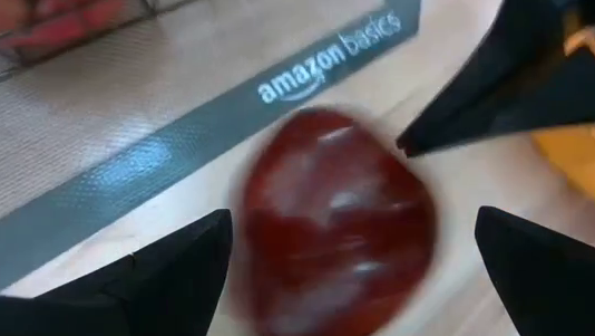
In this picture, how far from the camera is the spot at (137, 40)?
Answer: About 171 millimeters from the camera.
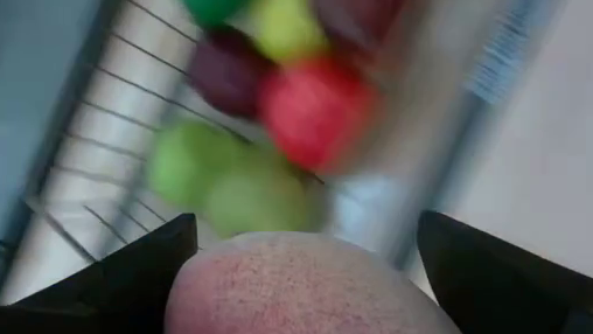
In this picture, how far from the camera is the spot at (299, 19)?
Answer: About 264 millimeters from the camera.
